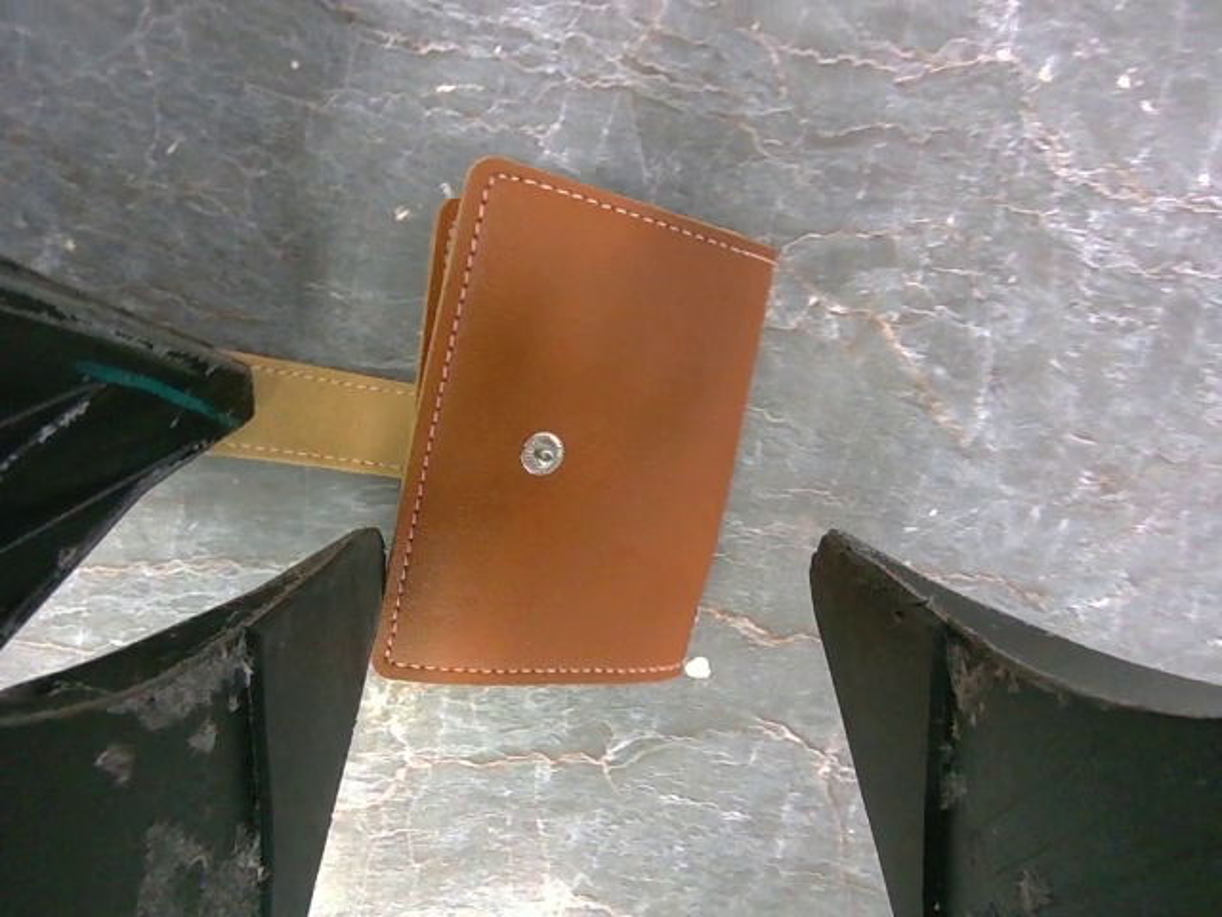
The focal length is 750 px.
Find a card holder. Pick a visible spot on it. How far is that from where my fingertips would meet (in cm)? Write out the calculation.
Where the fingertips would meet: at (597, 550), depth ~ 14.9 cm
Card holder: at (573, 459), depth ~ 15.5 cm
Forward = object depth - fingertip depth = 15.5 - 14.9 = 0.6 cm
Right of the fingertips ~ -0.5 cm
Down from the fingertips ~ -1.8 cm
Straight-line distance = sqrt(forward**2 + right**2 + down**2) = sqrt(0.6**2 + (-0.5)**2 + (-1.8)**2) = 2.0 cm
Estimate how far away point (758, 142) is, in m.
0.175
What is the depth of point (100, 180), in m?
0.144
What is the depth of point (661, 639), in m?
0.179
